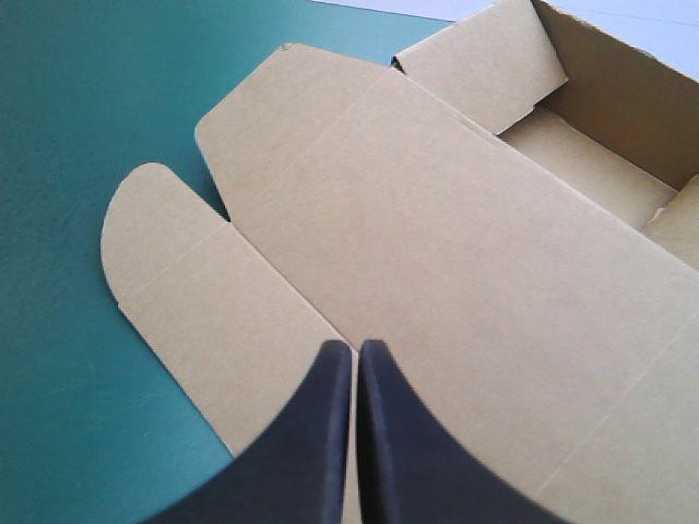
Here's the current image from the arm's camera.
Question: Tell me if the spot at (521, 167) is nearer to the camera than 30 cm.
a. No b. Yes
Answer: a

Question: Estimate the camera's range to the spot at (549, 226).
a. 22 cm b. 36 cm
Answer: b

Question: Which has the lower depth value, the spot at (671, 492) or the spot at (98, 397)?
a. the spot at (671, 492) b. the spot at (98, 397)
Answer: a

